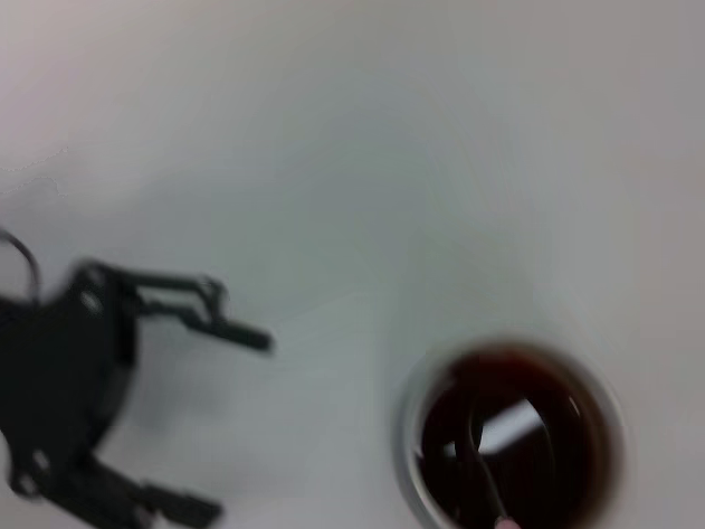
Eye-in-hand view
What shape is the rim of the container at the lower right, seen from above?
The rim is round.
how far away is the spot at (581, 81) from the camera in this shot
From where the picture was taken, the spot at (581, 81) is about 367 mm away.
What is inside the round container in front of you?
A dark liquid
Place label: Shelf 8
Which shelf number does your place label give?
The label gives shelf number 8.
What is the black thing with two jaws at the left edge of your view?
A robot gripper
Which is closer to where the photo was taken from, the spot at (419, 119) or the cup at (484, 473)?
Of the spot at (419, 119) and the cup at (484, 473), nearest the camera position is the cup at (484, 473).
